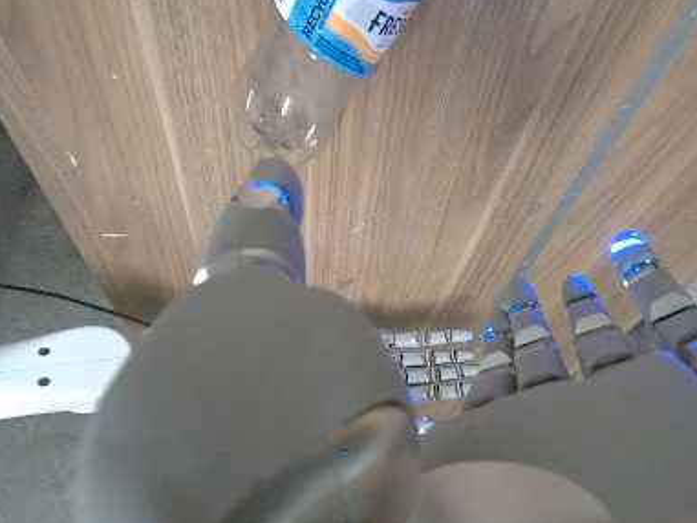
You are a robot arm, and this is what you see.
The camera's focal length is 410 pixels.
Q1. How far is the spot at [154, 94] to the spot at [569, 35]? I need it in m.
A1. 0.299 meters.

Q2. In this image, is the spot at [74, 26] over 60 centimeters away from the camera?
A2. No.

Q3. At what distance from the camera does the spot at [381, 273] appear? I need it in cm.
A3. 48.4 centimeters.

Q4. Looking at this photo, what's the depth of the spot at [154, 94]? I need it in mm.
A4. 333 millimeters.

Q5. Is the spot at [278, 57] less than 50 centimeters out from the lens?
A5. Yes.

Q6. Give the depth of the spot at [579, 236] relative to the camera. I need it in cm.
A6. 42.2 centimeters.

